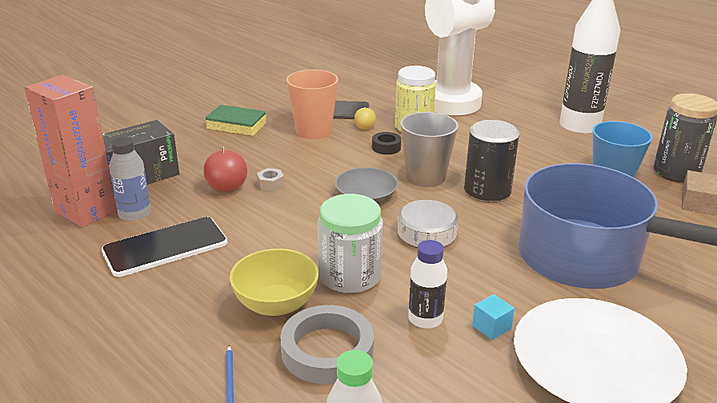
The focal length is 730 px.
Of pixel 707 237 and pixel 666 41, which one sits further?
pixel 666 41

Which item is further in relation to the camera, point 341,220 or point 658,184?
point 658,184

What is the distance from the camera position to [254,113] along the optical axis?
1.34 meters

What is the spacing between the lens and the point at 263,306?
0.85m

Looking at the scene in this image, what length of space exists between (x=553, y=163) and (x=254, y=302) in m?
0.62

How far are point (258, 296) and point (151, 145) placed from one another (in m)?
0.36

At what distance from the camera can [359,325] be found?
845 millimetres

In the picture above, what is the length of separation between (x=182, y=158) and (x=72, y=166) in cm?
25.3

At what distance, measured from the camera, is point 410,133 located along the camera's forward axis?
1117mm

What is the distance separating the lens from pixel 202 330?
2.859ft

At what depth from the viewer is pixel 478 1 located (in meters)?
1.31

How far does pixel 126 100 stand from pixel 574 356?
1012mm

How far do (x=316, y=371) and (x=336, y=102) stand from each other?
0.74m

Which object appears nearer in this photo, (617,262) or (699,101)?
(617,262)

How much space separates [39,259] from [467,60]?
0.82m

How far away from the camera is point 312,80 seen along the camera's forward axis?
4.357 ft

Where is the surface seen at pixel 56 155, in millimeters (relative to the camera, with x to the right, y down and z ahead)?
(-420, -64, 1014)

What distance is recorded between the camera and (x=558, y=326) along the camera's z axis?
87.1 cm

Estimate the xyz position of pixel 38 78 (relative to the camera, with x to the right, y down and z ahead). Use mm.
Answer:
(-678, -260, 1544)

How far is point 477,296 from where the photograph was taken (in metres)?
0.93

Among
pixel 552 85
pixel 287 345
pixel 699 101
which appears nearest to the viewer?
pixel 287 345

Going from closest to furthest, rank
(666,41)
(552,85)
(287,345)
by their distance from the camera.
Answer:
(287,345), (552,85), (666,41)

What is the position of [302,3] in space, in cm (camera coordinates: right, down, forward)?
(-15.7, -55.2, 203.2)
